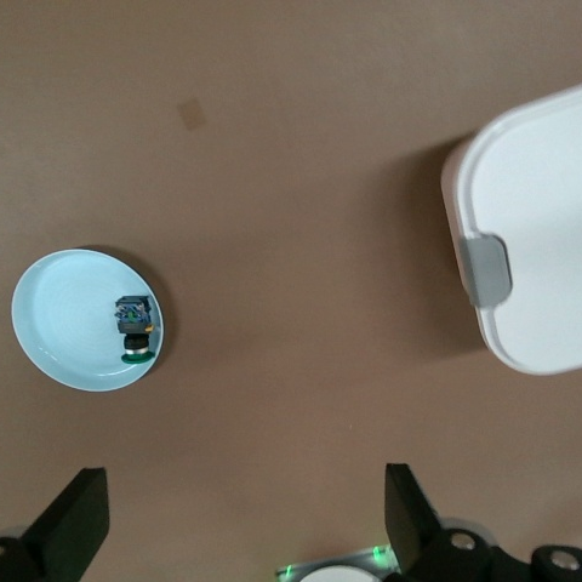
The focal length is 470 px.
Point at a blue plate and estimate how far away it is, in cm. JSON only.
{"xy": [63, 323], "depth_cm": 58.6}
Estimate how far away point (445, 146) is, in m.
0.52
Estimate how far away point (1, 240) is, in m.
0.56
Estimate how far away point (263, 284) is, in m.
0.57
